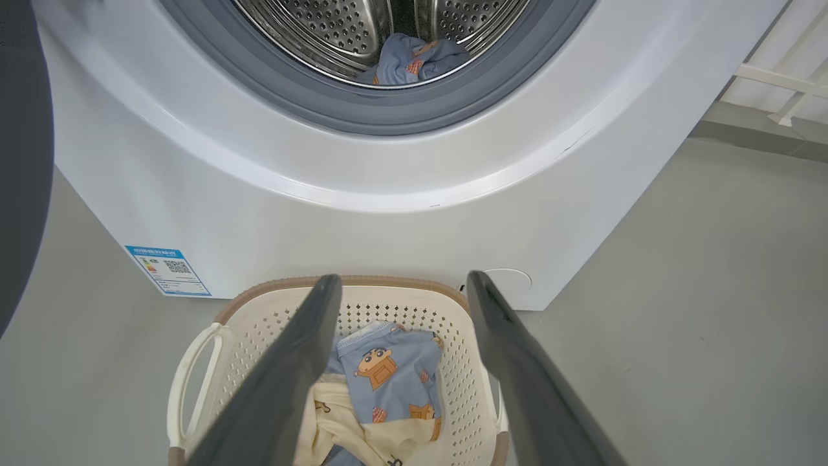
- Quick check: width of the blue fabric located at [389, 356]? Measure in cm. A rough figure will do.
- Roughly 11 centimeters.
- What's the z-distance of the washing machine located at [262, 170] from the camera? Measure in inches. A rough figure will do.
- Roughly 12 inches.
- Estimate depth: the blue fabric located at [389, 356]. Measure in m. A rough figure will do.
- Roughly 0.40 meters.
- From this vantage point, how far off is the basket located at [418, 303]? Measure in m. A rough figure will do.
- Roughly 0.40 meters.
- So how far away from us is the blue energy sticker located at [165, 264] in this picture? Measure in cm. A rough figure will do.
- Roughly 39 centimeters.
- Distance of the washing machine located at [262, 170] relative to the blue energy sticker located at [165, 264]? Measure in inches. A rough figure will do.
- Roughly 8 inches.
